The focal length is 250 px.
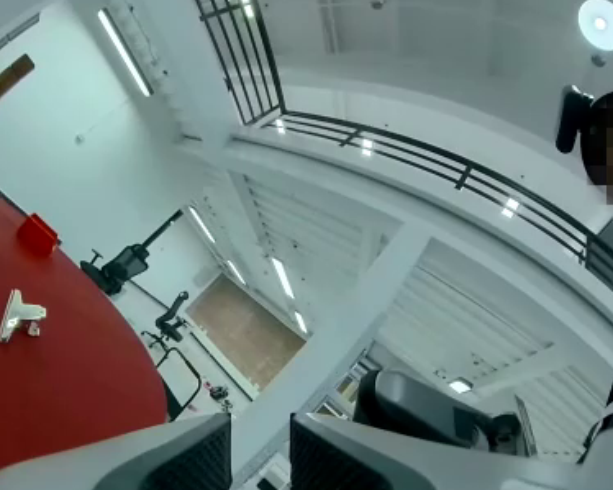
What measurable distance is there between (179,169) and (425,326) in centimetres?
439.9

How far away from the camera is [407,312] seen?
10.110 feet

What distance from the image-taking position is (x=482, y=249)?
1.656m

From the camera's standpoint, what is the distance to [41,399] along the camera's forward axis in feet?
0.629

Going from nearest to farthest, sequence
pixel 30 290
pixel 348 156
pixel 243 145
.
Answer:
pixel 30 290, pixel 348 156, pixel 243 145

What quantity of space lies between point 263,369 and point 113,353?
19.831 feet

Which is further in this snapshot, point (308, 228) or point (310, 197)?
point (308, 228)

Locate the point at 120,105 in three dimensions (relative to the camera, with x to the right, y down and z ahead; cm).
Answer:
(-239.6, -206.7, 271.4)

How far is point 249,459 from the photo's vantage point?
0.956 metres

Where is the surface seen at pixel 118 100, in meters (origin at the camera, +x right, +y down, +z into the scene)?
(-2.389, -2.119, 2.664)

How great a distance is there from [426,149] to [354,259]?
152.8cm

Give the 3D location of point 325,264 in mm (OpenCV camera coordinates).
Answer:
(288, 291, 3782)

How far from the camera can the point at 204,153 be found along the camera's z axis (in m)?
3.322

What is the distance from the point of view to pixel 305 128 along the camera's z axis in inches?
133.78

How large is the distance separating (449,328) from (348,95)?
463.4 centimetres

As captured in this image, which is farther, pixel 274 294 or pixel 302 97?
pixel 274 294

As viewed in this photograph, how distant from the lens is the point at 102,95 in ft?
8.082

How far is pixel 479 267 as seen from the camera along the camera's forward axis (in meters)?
1.656

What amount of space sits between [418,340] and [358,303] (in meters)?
2.465

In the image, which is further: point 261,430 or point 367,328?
point 367,328

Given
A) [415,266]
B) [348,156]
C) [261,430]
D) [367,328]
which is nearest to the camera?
[261,430]

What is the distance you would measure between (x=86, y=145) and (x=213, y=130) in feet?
5.907

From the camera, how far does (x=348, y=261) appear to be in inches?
129.79
